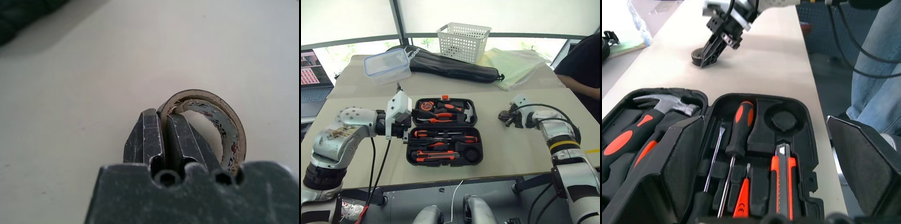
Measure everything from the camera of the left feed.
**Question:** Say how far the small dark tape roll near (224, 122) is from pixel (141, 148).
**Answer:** 6.0 centimeters

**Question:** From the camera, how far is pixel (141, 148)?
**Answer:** 6.5 centimeters

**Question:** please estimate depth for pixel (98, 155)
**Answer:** 10.0 centimeters

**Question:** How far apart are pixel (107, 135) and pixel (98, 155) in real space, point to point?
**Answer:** 1.2 centimeters

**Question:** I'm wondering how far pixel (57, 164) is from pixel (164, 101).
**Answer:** 6.8 centimeters

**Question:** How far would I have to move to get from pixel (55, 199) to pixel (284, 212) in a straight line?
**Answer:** 9.5 centimeters

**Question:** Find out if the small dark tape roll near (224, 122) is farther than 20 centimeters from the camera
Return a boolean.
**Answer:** false

